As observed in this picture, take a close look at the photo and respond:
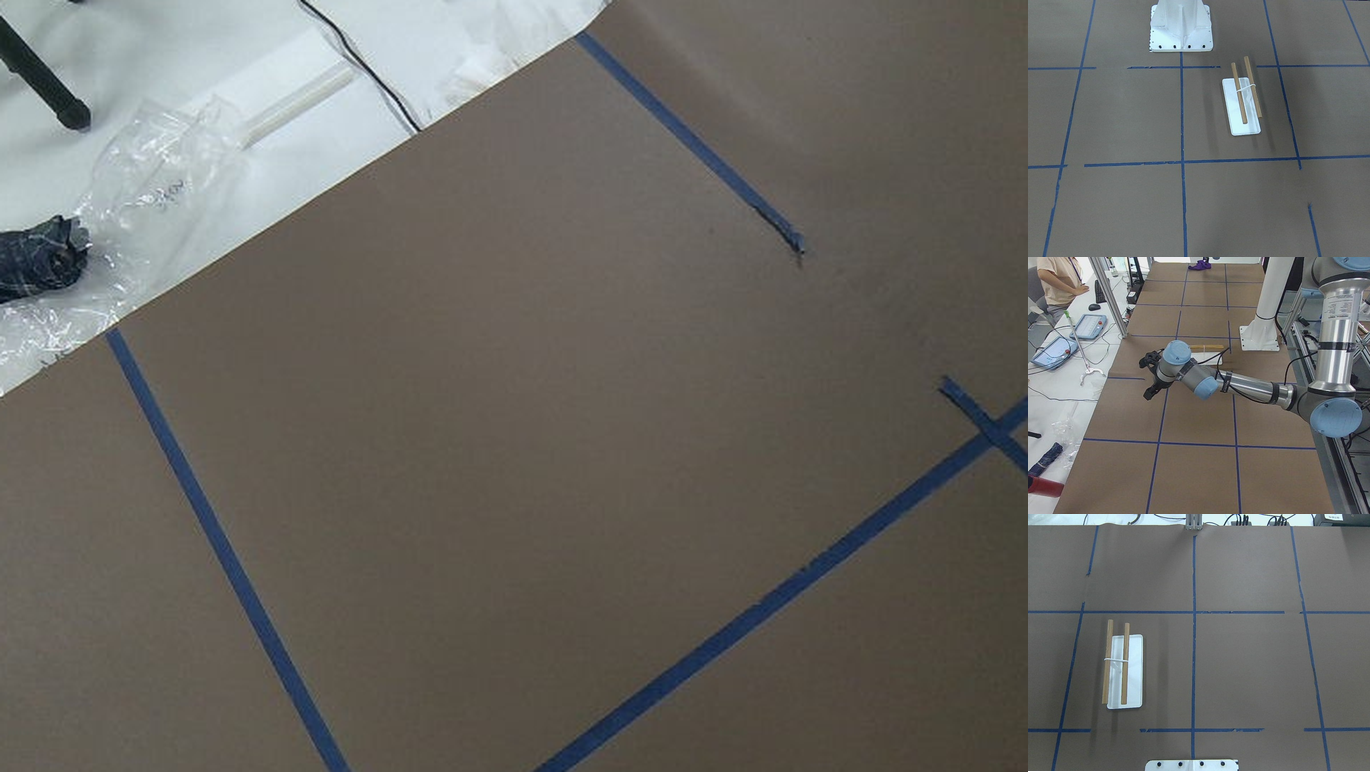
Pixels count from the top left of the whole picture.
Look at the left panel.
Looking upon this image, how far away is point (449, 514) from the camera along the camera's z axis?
487 millimetres

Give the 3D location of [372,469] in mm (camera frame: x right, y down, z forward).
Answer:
(-86, 52, 505)

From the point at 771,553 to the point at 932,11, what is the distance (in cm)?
41.2

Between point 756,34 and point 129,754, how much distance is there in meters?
0.617

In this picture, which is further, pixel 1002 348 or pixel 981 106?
pixel 981 106

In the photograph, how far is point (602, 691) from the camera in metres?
0.437

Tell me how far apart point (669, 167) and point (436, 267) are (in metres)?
0.173

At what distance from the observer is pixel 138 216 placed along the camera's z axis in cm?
72.9

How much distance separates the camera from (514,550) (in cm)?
47.3

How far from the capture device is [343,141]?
2.457 ft

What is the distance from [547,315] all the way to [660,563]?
0.172 metres

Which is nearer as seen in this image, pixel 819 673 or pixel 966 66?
pixel 819 673

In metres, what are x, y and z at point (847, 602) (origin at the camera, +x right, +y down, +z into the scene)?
(0.177, 0.115, 0.437)

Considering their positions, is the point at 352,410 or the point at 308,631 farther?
the point at 352,410

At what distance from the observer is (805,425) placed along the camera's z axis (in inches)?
18.86

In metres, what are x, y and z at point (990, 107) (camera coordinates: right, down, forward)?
(0.316, -0.185, 0.548)

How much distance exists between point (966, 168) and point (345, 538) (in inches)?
17.96

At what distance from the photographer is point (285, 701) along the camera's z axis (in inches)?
18.00

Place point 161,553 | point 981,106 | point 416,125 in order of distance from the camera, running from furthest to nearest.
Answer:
1. point 416,125
2. point 981,106
3. point 161,553

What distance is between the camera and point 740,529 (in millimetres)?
460

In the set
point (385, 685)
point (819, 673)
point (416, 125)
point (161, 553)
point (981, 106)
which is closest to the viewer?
point (819, 673)

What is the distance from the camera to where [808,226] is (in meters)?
0.531

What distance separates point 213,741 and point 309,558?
4.30 inches
